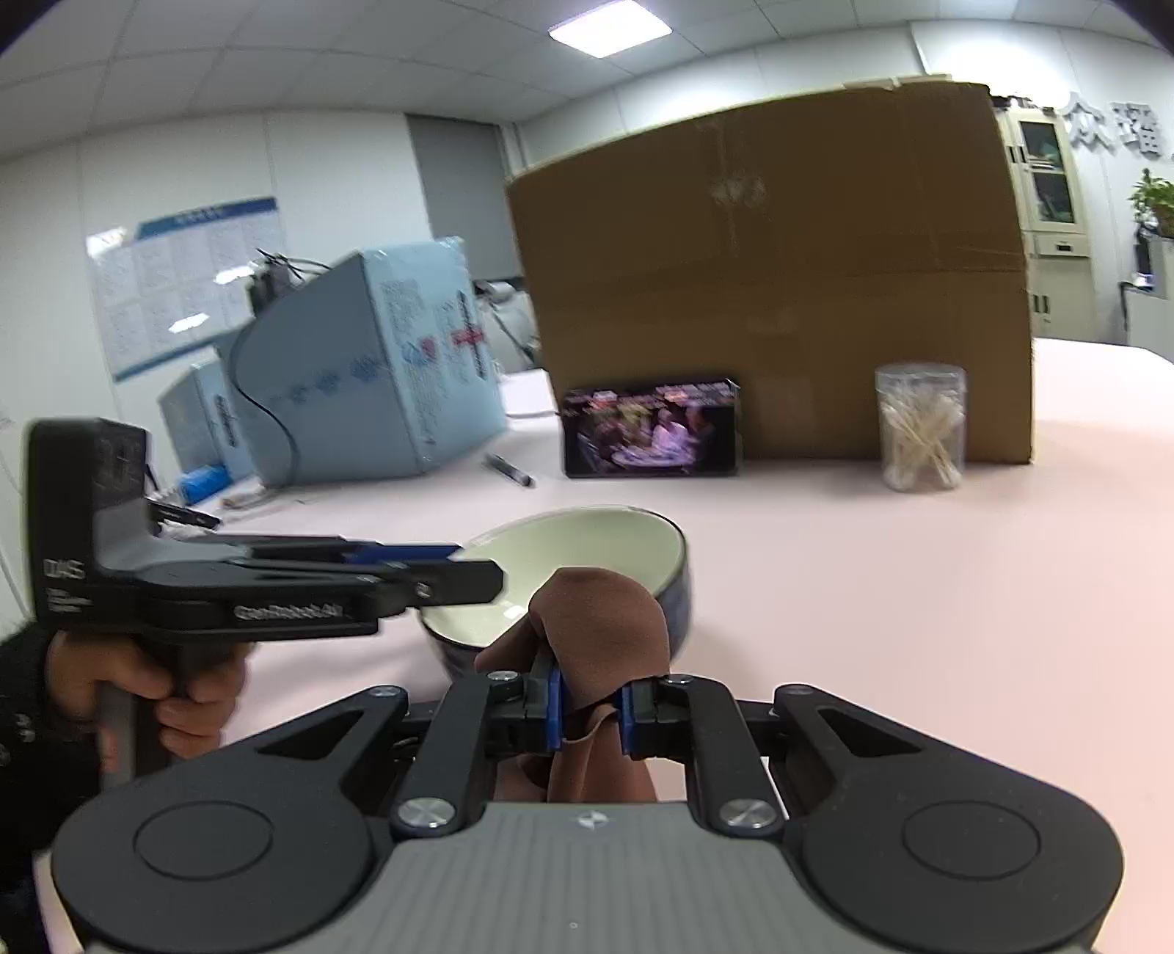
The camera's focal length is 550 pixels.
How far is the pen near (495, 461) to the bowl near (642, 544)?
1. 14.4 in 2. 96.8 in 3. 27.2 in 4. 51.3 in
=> 1
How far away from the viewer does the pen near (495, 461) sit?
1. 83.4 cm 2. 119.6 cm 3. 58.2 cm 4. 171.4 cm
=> 3
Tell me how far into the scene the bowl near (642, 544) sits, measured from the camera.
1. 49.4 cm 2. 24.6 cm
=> 2
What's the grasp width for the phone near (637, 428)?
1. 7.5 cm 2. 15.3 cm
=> 1
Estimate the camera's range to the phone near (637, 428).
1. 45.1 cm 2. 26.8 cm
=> 1
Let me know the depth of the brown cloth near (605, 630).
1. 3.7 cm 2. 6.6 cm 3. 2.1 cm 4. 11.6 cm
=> 4
